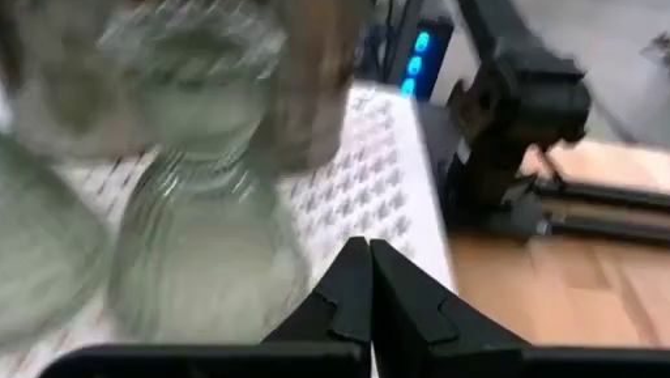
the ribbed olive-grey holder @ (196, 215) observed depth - 12.0 centimeters.
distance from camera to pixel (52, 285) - 13.2 centimeters.
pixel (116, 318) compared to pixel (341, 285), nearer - Pixel (341, 285).
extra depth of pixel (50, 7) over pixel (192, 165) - 2.8 centimeters.
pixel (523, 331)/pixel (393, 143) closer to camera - Pixel (393, 143).
